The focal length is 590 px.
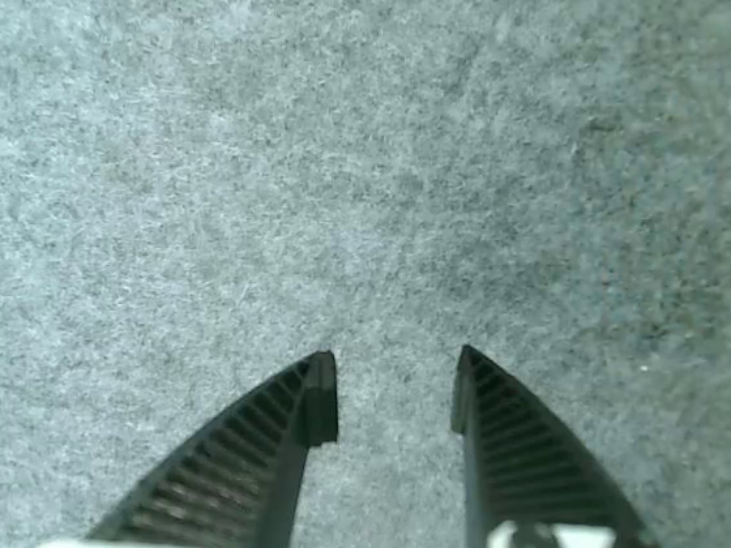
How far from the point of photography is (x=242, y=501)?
3.43 inches

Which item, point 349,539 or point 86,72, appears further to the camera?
point 349,539

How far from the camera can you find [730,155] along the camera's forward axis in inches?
6.67

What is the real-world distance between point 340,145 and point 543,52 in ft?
0.208

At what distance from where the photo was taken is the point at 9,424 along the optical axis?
0.196 metres

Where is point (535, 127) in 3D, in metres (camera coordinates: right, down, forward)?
(0.049, -0.043, 0.171)

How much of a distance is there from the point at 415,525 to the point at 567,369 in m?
0.070

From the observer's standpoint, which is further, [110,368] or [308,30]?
[110,368]

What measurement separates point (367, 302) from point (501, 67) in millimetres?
79

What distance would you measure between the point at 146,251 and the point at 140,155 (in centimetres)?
2.9

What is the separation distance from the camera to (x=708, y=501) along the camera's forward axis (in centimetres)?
19.0

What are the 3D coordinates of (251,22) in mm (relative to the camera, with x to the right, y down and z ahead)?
(-33, -72, 169)

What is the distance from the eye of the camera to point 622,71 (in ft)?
0.547

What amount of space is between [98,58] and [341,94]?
0.071m

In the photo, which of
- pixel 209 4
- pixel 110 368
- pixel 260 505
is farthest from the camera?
pixel 110 368

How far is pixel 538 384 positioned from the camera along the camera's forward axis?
18.5cm

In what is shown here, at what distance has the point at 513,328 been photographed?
0.595ft

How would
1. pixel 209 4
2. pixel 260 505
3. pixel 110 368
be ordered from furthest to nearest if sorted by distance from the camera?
1. pixel 110 368
2. pixel 209 4
3. pixel 260 505

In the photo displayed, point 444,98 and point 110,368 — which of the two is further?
point 110,368

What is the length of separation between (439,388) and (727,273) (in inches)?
3.66

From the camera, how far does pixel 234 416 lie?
10.8 centimetres

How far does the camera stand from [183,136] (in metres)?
0.176

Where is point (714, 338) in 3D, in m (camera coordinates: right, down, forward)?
(0.107, 0.020, 0.180)
